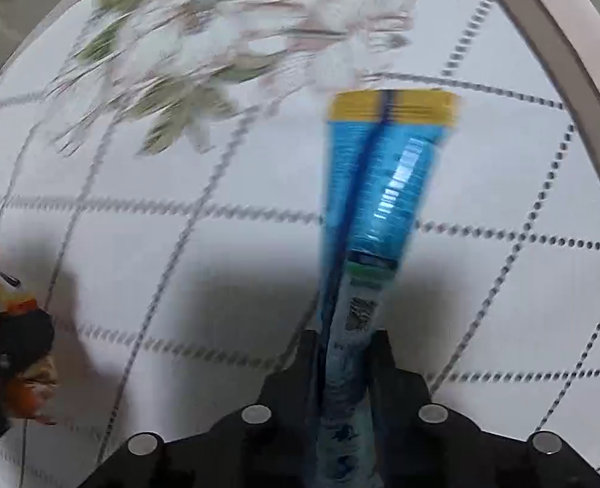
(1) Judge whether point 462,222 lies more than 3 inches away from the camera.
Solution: yes
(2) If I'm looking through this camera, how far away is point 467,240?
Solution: 5.1 inches
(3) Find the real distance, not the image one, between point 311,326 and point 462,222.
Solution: 2.7 inches
